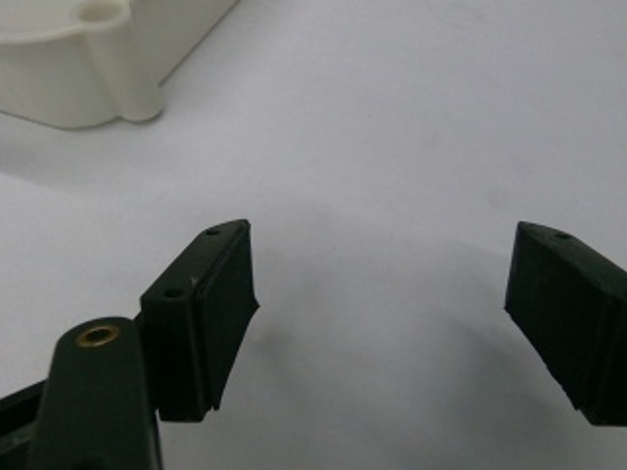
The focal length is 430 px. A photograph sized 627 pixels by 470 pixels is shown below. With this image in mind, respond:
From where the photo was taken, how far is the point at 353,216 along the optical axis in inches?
5.21

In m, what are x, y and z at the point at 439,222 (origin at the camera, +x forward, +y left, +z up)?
(0.130, -0.039, 0.004)

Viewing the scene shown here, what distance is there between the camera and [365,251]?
0.410ft

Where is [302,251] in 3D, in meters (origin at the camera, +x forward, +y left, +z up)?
(0.126, 0.003, -0.005)

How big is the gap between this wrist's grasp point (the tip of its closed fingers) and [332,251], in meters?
0.018

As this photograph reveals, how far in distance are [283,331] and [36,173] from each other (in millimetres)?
99

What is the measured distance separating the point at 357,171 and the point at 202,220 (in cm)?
5.2

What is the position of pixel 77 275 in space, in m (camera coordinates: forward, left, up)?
(0.123, 0.066, -0.011)

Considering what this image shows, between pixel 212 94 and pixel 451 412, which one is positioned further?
pixel 212 94

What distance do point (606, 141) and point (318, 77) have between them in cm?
11.1

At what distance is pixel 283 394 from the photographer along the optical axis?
104 mm

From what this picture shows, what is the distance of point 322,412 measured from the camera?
10.1 centimetres

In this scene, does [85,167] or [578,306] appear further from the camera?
[85,167]

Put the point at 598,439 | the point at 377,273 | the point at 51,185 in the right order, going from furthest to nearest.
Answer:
the point at 51,185 → the point at 377,273 → the point at 598,439

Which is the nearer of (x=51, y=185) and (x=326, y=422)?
(x=326, y=422)

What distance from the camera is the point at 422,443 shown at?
0.317 feet

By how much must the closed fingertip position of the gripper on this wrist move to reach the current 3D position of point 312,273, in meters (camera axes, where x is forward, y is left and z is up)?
(0.010, 0.017, -0.004)

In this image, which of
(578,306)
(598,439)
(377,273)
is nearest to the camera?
(578,306)

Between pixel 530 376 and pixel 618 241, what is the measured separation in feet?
0.184

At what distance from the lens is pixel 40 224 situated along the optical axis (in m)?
0.134

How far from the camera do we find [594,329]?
0.065 m

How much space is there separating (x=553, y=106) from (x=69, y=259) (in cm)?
17.6

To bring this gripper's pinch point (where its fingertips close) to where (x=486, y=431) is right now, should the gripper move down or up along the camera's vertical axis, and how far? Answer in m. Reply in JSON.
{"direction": "down", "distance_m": 0.040}

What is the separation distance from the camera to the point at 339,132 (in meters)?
0.153

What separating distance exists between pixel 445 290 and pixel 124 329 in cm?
8.4

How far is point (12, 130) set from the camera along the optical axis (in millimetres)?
156

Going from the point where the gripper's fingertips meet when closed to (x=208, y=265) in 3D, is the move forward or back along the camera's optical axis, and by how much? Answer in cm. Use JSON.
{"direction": "back", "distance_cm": 3.7}
